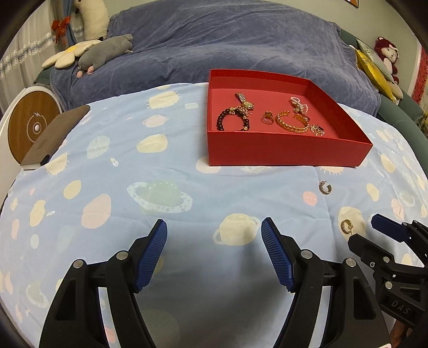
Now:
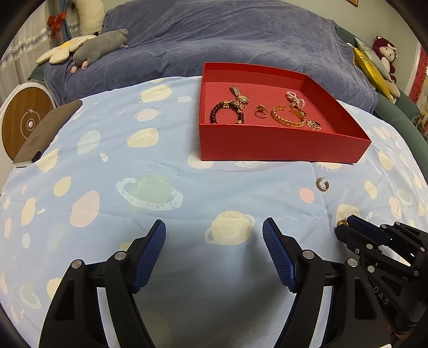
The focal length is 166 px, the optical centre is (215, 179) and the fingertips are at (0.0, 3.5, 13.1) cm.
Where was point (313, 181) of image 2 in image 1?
[316, 184]
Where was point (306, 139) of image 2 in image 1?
[310, 144]
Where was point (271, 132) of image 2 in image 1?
[276, 138]
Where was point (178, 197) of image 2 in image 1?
[187, 200]
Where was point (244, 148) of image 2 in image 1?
[250, 154]
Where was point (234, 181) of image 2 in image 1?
[240, 185]
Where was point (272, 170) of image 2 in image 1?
[277, 174]
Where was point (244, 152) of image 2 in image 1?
[250, 158]
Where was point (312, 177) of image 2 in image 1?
[315, 180]
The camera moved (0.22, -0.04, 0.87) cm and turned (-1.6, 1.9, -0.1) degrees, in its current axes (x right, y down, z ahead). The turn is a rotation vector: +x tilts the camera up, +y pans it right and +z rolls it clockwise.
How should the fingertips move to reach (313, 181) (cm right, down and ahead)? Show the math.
Match in image 1: (316, 184)
Lens distortion: too large to triangulate
Estimated depth ≈ 17.3 cm
Right of the camera ≈ 11.8 cm
Down from the camera ≈ 0.1 cm
Offset = (right, down, depth) − fingertips = (11.8, 0.1, 17.3) − (0.0, 3.5, 13.1) = (11.8, -3.4, 4.2) cm
Between the fingers? no
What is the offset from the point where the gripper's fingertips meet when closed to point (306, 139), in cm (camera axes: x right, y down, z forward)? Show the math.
Match in image 1: (310, 144)
Lens distortion: too large to triangulate
Estimated depth ≈ 15.7 cm
Right of the camera ≈ 10.0 cm
Down from the camera ≈ -4.4 cm
Offset = (right, down, depth) − fingertips = (10.0, -4.4, 15.7) − (0.0, 3.5, 13.1) = (10.0, -7.9, 2.6) cm
Between the fingers? no
